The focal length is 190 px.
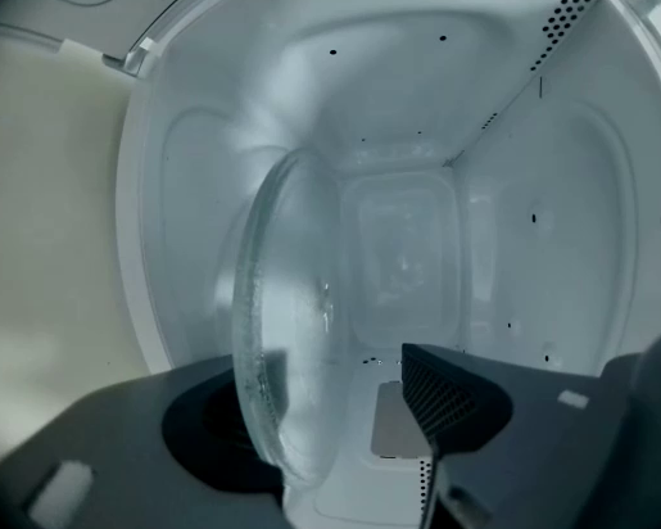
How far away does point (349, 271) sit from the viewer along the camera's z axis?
0.285 m

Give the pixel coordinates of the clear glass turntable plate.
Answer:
(281, 343)

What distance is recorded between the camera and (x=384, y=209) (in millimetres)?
262

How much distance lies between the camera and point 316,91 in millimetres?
105

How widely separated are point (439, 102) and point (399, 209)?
0.511 ft

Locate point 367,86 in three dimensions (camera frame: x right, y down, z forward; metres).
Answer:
(0.023, -0.123, 0.103)

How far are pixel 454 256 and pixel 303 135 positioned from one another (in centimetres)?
24.5

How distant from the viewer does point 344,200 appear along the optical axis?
27.1 cm

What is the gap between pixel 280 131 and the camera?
0.407 feet

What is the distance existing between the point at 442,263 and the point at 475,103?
204 mm

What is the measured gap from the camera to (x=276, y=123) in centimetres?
11.6

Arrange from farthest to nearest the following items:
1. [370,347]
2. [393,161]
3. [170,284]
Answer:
[370,347] → [393,161] → [170,284]

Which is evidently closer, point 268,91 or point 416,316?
point 268,91

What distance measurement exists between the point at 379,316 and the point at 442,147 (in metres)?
0.249

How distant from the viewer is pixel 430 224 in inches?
9.65

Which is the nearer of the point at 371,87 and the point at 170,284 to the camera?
the point at 170,284

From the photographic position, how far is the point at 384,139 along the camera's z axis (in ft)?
0.613

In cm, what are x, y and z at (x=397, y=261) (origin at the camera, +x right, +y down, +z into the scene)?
(9.6, -0.4, 26.9)
